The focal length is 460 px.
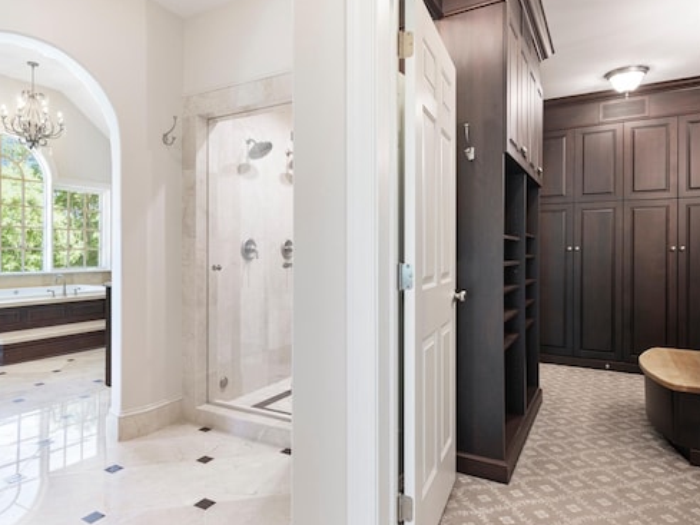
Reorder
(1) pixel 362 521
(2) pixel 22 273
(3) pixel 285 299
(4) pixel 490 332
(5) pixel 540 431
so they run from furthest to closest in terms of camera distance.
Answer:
(2) pixel 22 273
(3) pixel 285 299
(5) pixel 540 431
(4) pixel 490 332
(1) pixel 362 521

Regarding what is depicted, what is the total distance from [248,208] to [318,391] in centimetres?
246

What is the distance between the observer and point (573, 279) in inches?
200

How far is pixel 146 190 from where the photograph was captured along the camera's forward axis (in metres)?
2.99

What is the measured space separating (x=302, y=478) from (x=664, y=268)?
455 cm

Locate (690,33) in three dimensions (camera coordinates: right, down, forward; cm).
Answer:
(259, -176, 363)

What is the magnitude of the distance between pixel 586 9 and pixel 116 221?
136 inches

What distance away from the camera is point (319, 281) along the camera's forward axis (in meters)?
1.66

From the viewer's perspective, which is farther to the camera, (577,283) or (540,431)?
(577,283)

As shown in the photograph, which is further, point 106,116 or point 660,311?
point 660,311

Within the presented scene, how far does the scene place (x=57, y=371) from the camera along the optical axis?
14.7ft

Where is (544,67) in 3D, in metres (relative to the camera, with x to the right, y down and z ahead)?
(1.76, -1.78, 4.25)

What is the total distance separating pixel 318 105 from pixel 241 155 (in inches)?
85.6

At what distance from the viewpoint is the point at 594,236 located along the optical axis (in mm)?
4998

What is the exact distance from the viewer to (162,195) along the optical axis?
3.10 meters

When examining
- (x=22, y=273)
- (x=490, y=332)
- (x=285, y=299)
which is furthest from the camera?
(x=22, y=273)

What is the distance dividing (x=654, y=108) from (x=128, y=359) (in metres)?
5.33

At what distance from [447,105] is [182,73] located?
2.11m

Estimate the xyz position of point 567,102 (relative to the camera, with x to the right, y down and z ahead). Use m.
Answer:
(2.33, -1.73, 5.04)

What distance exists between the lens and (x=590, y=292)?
16.5ft

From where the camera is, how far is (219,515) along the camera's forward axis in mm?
2084

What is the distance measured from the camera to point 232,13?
3027 millimetres

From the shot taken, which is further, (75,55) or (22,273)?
(22,273)
